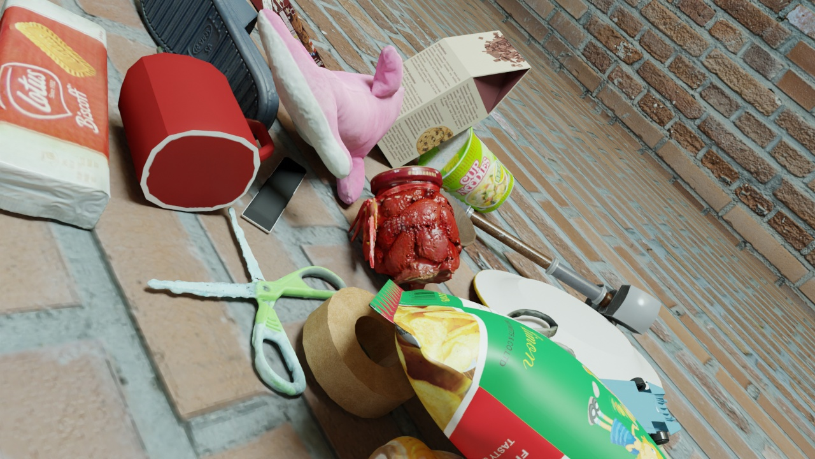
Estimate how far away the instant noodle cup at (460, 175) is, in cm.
79.1
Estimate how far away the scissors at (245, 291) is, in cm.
43.2
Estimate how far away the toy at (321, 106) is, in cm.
58.6
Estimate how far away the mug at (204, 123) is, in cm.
46.7
